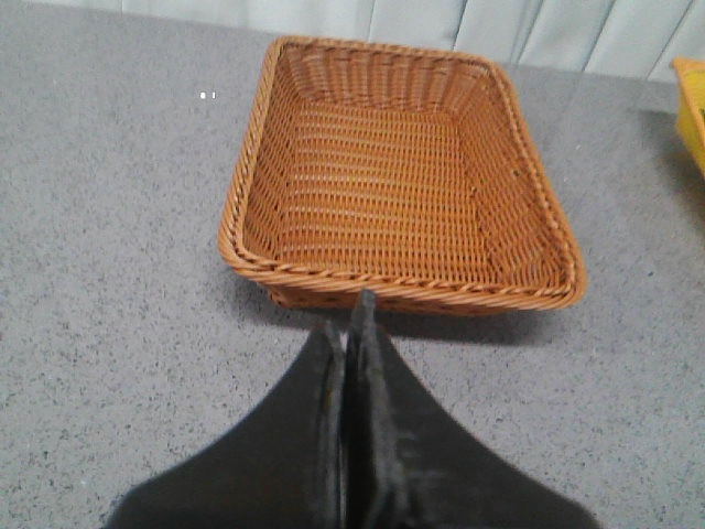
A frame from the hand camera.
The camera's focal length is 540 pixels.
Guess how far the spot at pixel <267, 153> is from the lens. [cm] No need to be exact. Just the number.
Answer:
44
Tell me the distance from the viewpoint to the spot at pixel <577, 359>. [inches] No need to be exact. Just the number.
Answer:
15
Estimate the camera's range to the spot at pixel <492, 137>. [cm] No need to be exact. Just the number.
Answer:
50
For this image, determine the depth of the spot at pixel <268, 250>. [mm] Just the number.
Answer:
397
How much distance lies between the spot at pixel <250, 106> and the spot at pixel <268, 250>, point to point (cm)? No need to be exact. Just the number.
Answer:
23
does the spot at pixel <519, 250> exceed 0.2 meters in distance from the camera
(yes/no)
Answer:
yes
